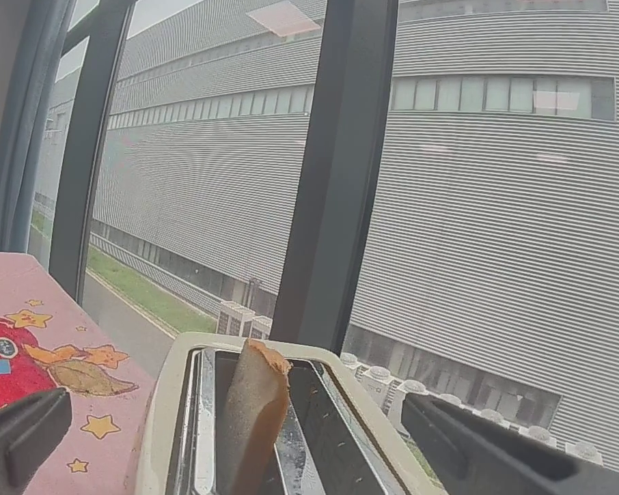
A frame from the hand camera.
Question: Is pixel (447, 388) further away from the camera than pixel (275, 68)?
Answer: No.

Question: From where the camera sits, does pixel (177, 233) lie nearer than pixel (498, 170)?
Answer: No.

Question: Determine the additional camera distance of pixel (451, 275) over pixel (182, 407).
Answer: 360 millimetres.

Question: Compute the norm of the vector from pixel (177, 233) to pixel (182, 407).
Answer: 913 millimetres.

